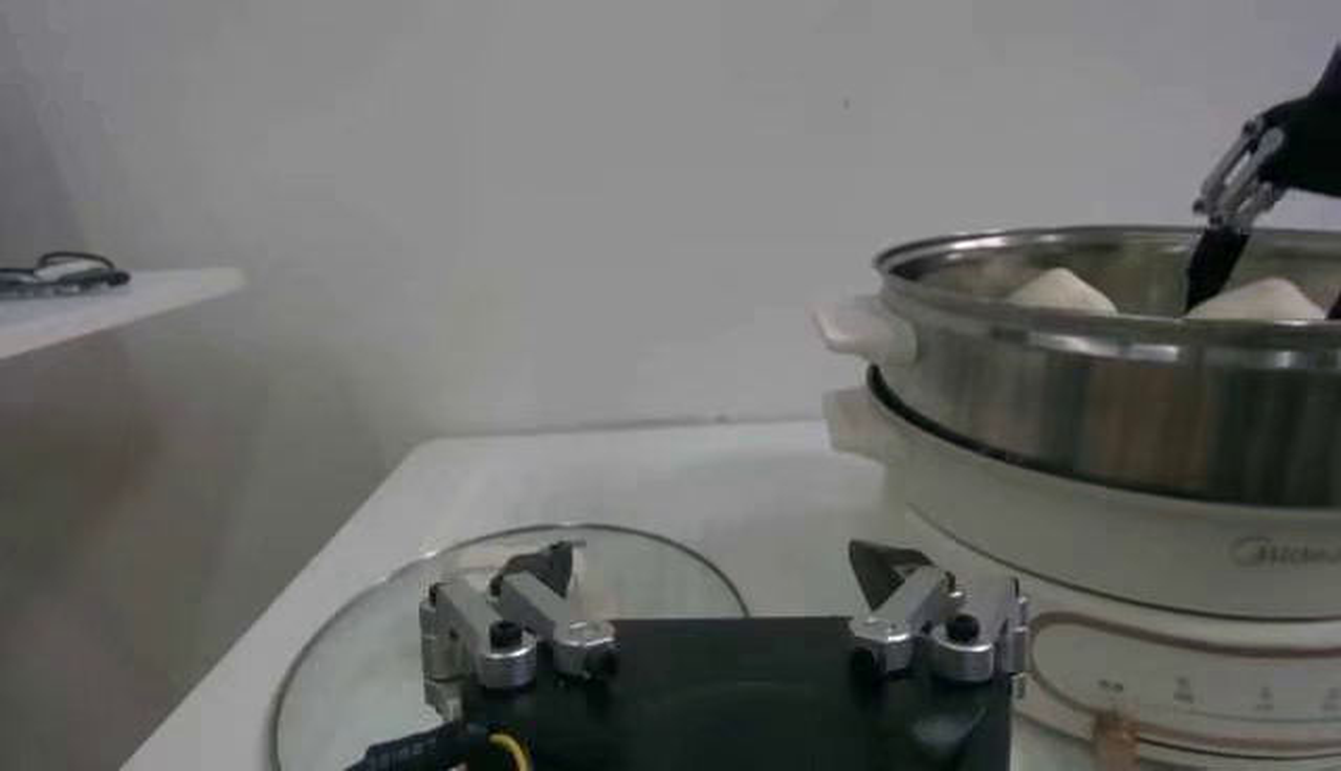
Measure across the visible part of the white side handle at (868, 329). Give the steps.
Actual size ~ 5.0 cm
Edges: (818, 329), (912, 329)
Size in pixels = 912 - 818 = 94 px
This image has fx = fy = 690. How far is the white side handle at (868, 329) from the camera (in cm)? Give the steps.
Distance = focal length * actual size / size in pixels = 690 * 5.0 / 94 = 36.7 cm
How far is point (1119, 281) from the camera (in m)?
0.478
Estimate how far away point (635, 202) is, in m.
0.688
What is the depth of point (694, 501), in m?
0.600
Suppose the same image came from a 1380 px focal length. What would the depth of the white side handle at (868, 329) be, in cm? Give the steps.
Distance = focal length * actual size / size in pixels = 1380 * 5.0 / 94 = 73.4 cm
